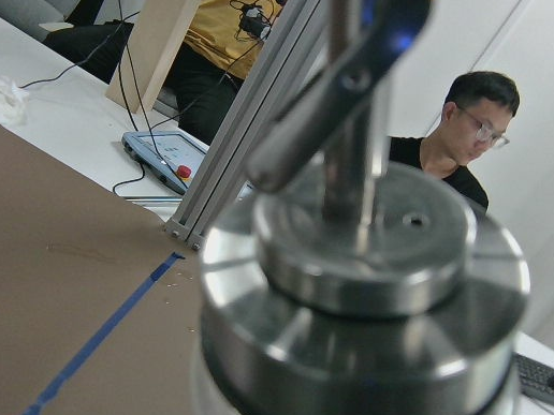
<question>Find the depth of the spot at pixel (179, 268). Tell me briefly.</question>
<answer>Approximately 62.2 cm.</answer>
<question>How much distance separates the camera from the spot at pixel (227, 126)? Answer in a sentence.</question>
<answer>I'd estimate 60.8 cm.</answer>
<question>Is the spot at pixel (344, 187) less than 9 cm from the camera? (Y/N)</question>
<answer>N.</answer>
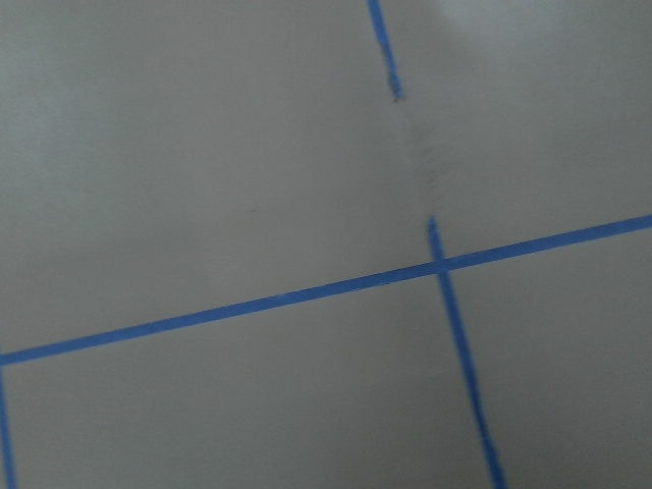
<question>Find the depth of the spot at pixel (183, 438). Tell me briefly.</question>
<answer>Approximately 39.7 cm.</answer>
<question>How much distance separates the camera from the spot at pixel (571, 393)? Answer in a sentence.</question>
<answer>I'd estimate 36.3 cm.</answer>
<question>Is the spot at pixel (546, 406) less than 20 cm from the camera? (Y/N)</question>
<answer>N.</answer>
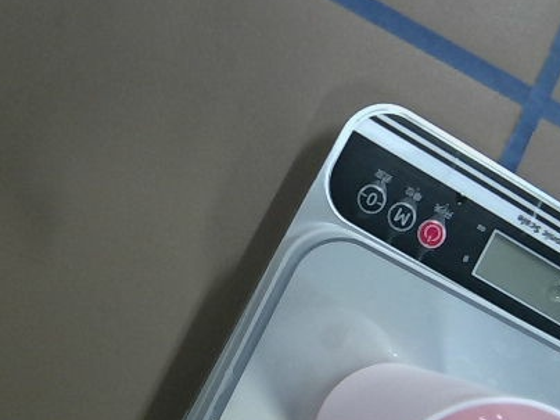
<question>Find the depth of the spot at pixel (234, 211). Tell me briefly.</question>
<answer>Approximately 27.1 cm.</answer>
<question>How much distance separates the camera from the spot at pixel (276, 251)? Answer in a sentence.</question>
<answer>I'd estimate 25.5 cm.</answer>
<question>Is the spot at pixel (363, 175) less than 55 cm from the camera? (Y/N)</question>
<answer>Y.</answer>
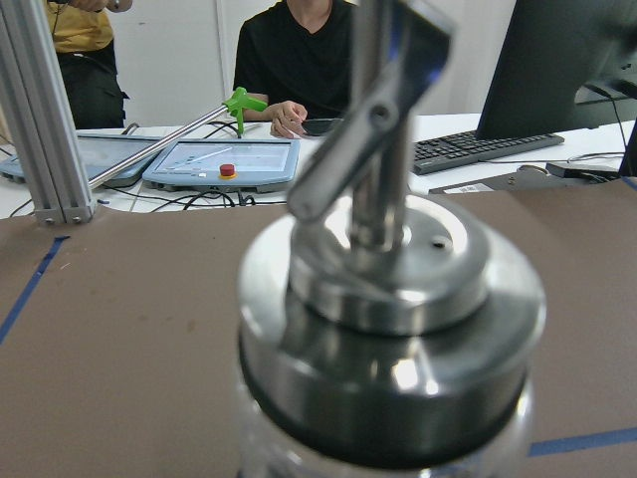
<question>Find the depth of the spot at pixel (279, 233). Tell me briefly.</question>
<answer>Approximately 17.8 cm.</answer>
<question>How much distance separates the camera from the spot at pixel (441, 313)? Answer in a sentence.</question>
<answer>I'd estimate 13.6 cm.</answer>
<question>Is the spot at pixel (310, 230) less than 10 cm from the camera? (Y/N)</question>
<answer>N.</answer>
